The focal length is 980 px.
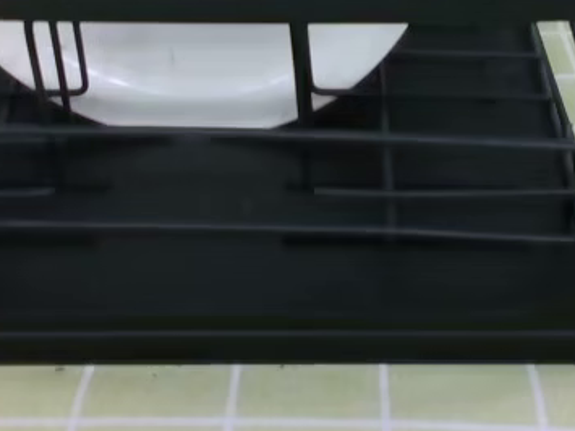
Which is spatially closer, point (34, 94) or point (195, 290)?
point (195, 290)

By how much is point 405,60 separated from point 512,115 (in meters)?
0.058

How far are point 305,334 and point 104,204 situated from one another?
3.69 inches

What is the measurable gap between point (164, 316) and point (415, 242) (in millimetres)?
94

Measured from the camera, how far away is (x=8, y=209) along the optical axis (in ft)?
1.172

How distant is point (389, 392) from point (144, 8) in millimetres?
144

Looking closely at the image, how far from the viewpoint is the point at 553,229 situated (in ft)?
1.184

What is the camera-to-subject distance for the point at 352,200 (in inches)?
14.59

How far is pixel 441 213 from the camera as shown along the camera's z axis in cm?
36.7

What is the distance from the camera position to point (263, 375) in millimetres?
323

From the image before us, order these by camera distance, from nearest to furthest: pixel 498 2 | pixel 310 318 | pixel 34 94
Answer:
pixel 498 2 → pixel 310 318 → pixel 34 94

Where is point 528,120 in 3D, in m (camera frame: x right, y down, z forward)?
(0.102, -0.040, 0.415)

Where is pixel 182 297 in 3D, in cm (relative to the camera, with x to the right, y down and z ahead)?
(-3.6, 2.8, 33.3)

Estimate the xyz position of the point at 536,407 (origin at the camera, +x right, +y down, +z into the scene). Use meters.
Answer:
(0.080, 0.061, 0.317)

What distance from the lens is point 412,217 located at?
1.193 ft

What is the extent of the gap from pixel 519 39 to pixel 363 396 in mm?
220

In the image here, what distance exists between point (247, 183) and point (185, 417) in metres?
0.101

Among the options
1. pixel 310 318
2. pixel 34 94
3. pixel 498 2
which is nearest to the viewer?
pixel 498 2

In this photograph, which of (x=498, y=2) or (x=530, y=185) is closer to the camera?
(x=498, y=2)

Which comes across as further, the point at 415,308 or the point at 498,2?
the point at 415,308

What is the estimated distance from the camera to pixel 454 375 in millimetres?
325

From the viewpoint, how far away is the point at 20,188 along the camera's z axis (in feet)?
1.200

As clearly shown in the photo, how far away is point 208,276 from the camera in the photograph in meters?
0.340
